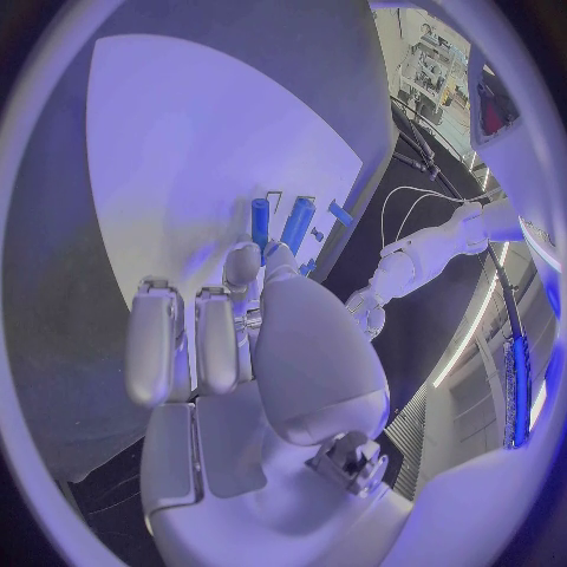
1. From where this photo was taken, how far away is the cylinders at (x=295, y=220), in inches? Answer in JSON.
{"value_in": 6}
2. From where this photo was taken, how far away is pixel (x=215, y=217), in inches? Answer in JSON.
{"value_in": 4}
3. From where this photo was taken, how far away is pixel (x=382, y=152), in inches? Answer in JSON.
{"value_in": 14}
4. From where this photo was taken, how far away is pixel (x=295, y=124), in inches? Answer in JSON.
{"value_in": 4}
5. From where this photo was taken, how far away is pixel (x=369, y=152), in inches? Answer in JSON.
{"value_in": 11}
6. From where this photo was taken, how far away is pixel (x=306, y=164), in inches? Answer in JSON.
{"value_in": 6}
